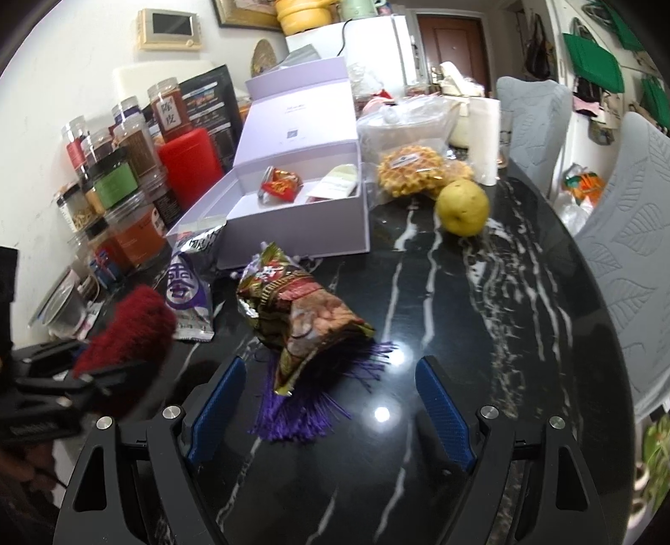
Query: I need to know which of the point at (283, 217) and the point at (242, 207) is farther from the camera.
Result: The point at (242, 207)
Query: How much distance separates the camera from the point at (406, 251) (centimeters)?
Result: 23.8 centimeters
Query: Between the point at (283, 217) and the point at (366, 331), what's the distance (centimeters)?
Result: 12.9 centimeters
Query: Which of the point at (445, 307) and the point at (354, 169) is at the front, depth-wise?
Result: The point at (445, 307)
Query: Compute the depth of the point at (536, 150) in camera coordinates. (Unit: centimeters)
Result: 41.8 centimeters
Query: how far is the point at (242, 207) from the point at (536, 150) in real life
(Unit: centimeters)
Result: 63.8 centimeters
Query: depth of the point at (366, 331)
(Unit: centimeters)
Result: 16.1 centimeters
